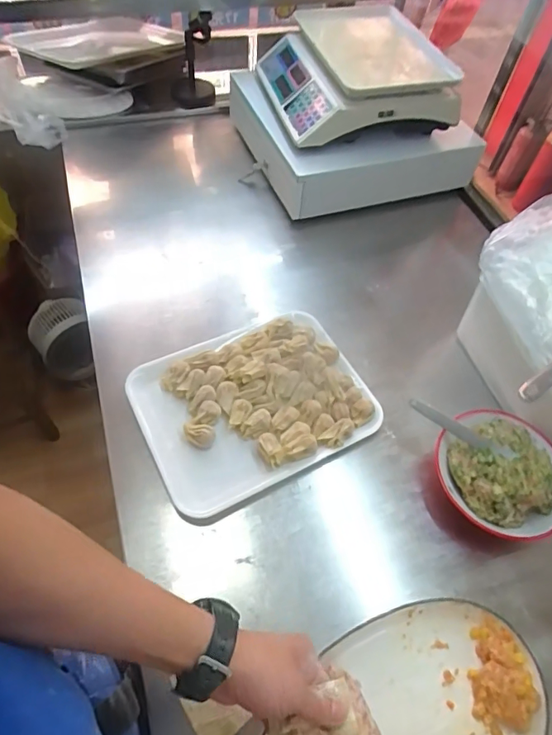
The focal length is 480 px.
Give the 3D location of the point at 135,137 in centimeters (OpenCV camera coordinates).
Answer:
(-33.8, -55.5, 114.9)

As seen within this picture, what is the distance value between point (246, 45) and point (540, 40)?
118.2 centimetres

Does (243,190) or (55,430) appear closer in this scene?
(243,190)

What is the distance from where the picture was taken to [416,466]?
69.1 cm

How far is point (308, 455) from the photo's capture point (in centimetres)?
66.5

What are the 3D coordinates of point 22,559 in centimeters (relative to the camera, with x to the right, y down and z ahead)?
(-17.4, 13.2, 33.6)

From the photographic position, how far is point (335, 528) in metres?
0.63

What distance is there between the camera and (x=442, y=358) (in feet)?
2.74

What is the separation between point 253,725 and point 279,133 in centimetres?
92.8

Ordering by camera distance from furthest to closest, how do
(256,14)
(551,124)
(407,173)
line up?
(551,124)
(256,14)
(407,173)

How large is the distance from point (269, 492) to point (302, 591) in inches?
5.14

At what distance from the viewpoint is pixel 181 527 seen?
62.5cm

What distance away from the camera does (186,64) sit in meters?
1.15

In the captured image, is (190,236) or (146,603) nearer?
(146,603)

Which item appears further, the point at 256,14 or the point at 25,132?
the point at 256,14

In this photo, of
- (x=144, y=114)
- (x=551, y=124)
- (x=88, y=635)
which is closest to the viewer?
(x=88, y=635)

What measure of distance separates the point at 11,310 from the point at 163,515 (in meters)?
1.04

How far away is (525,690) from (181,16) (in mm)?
1341

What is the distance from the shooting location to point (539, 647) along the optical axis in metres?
0.60

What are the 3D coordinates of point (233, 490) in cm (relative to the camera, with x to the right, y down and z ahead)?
(-5.6, 16.3, 64.1)

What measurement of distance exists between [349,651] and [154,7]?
133.0cm

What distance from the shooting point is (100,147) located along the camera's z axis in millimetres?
1151

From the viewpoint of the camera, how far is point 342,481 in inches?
26.36
